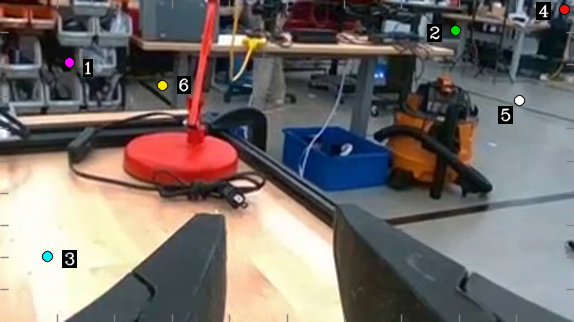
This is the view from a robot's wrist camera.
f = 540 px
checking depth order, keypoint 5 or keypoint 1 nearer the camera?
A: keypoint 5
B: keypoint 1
B: keypoint 1

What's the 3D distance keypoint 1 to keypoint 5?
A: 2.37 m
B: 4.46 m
B: 4.46 m

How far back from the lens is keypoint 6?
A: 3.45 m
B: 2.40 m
A: 3.45 m

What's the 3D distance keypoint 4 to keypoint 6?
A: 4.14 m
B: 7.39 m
A: 4.14 m

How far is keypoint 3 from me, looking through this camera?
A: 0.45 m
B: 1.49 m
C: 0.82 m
A: 0.45 m

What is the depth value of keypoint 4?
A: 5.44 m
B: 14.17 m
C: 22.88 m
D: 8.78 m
A: 5.44 m

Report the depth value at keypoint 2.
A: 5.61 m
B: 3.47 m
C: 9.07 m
A: 5.61 m

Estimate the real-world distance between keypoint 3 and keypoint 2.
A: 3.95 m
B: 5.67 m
B: 5.67 m

